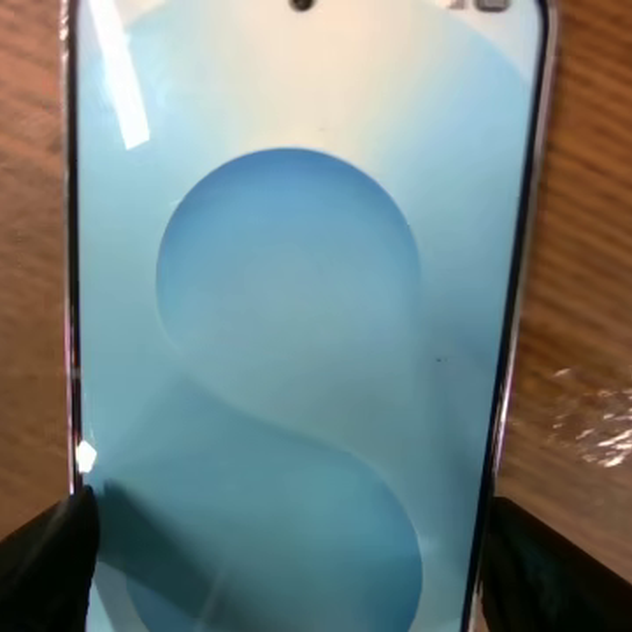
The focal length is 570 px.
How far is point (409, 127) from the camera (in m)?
0.087
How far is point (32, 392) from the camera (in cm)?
10.2
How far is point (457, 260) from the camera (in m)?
0.092
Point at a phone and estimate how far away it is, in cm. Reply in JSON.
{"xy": [304, 132], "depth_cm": 8.7}
